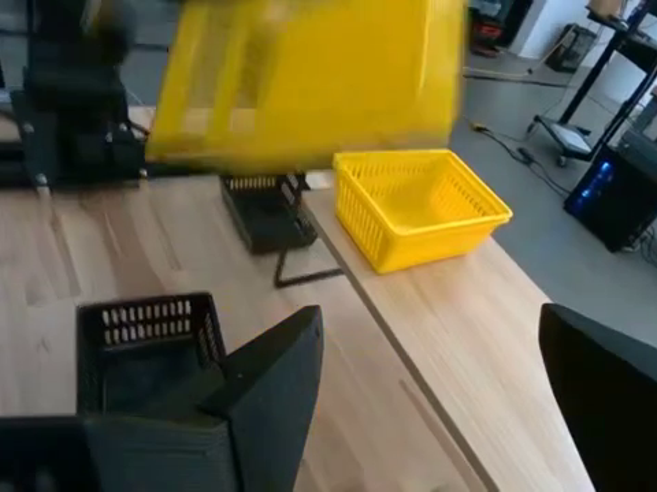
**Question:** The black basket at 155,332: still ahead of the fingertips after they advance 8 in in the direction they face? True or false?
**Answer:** true

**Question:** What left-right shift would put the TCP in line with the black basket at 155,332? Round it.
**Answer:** left by 10 in

